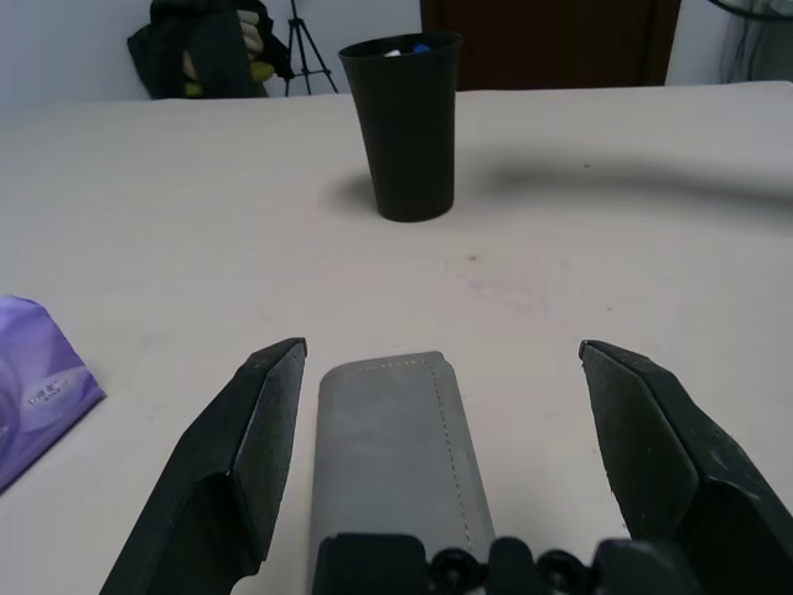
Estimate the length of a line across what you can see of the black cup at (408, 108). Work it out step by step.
Real size ≈ 13.2 cm
Edges: (399, 36), (422, 220)
Size in the image = √((422 − 399)² + (220 − 36)²) = 185 px
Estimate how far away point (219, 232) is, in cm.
39.0
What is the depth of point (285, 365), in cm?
10.5
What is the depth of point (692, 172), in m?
0.363
